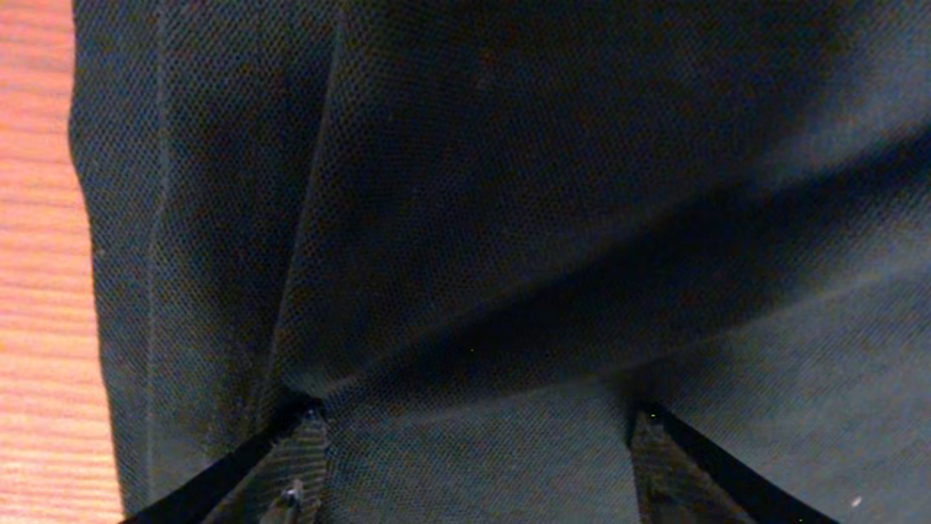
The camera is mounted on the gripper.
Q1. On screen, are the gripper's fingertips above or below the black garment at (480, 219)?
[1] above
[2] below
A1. [2]

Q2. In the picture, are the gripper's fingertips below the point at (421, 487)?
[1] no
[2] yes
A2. [1]

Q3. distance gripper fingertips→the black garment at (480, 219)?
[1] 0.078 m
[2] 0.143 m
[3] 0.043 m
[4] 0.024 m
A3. [3]

